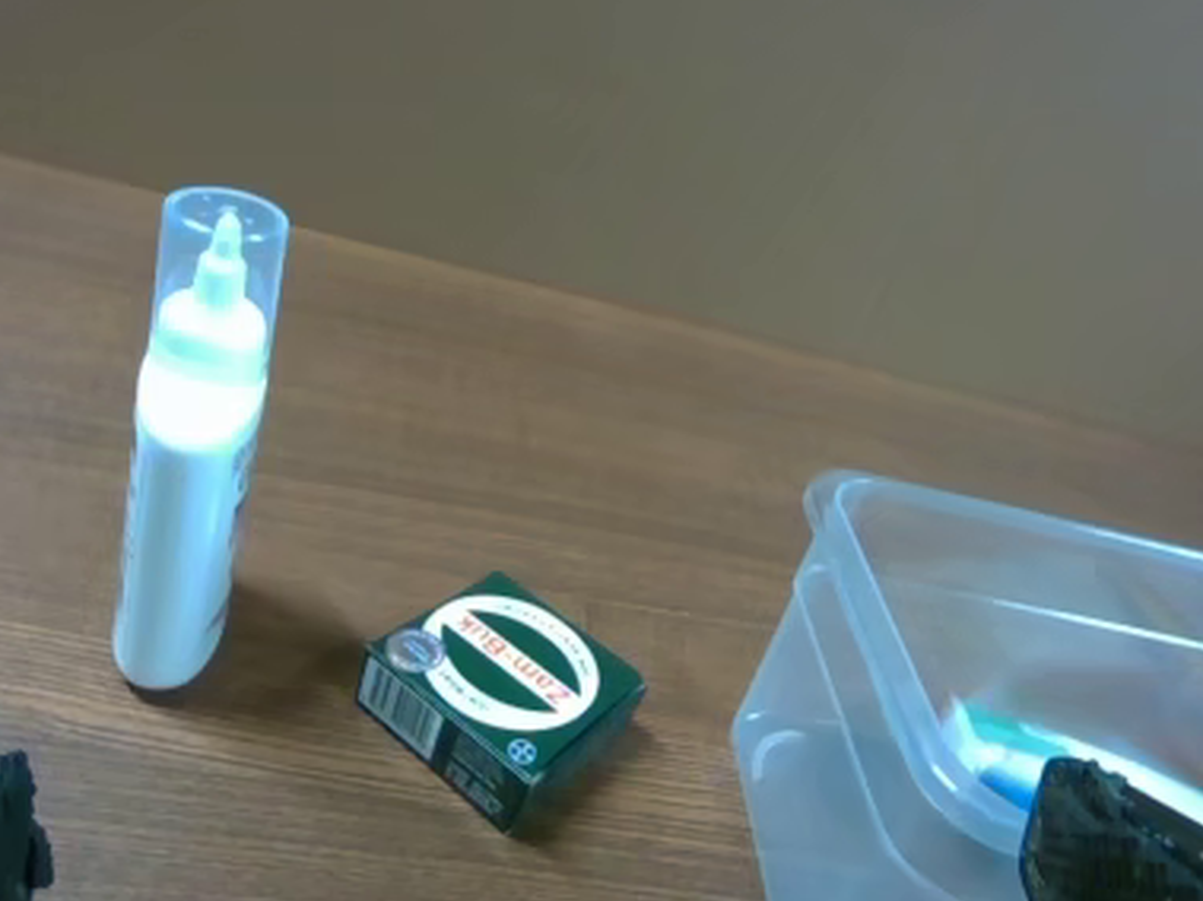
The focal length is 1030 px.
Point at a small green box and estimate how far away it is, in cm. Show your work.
Location: (496, 693)
Edge pixels: (418, 619), (585, 765)
Size in pixels = sqrt((585 - 418)^2 + (765 - 619)^2) = 222 px
Real size: about 6.6 cm
Depth = focal length * real size / size in pixels = 1030 * 6.6 / 222 = 30.6 cm
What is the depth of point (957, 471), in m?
0.564
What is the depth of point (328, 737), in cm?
29.9
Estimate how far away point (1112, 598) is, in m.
0.336
